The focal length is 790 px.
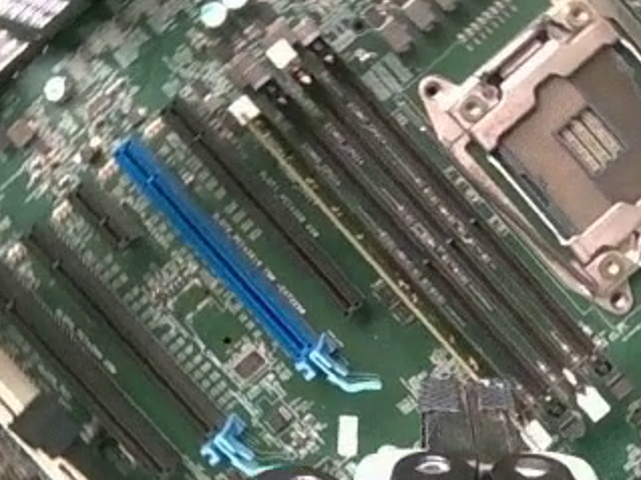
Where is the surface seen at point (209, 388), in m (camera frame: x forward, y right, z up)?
(0.282, -0.037, -0.050)

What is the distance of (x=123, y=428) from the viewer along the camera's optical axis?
10.96 inches

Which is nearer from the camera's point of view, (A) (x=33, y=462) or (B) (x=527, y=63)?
(B) (x=527, y=63)

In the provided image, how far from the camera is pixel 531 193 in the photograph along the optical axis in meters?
0.260

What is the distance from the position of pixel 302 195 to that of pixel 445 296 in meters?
0.059

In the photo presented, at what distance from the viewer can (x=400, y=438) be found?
0.278 meters

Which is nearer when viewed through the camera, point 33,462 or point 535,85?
point 535,85

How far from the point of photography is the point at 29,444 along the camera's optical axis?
26.7 cm

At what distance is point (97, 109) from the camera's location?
272 mm

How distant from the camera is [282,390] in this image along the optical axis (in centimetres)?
28.0

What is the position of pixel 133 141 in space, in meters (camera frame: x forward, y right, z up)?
(0.265, -0.060, 0.033)

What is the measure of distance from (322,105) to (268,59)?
0.078ft

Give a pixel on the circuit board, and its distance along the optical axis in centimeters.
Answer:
[380,69], 26.2 centimeters

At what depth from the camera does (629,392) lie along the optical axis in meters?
0.268

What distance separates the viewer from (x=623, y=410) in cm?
26.9

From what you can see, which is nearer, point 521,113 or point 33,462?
point 521,113

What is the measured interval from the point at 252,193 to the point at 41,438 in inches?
3.93

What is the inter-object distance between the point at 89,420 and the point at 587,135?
19.5 cm
